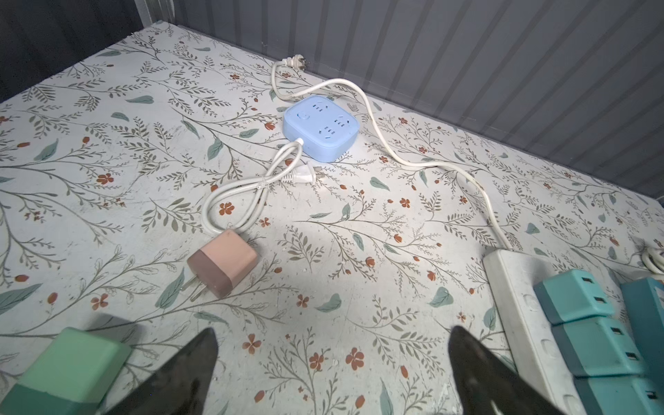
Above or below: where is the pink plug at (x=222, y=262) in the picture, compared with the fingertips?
above

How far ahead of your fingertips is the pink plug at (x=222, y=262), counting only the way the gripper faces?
105 mm

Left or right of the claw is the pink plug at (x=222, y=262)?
left

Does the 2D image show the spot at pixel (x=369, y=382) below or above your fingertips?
below

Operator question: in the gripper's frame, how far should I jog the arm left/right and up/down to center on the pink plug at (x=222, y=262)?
95 mm to the left and 46 mm down

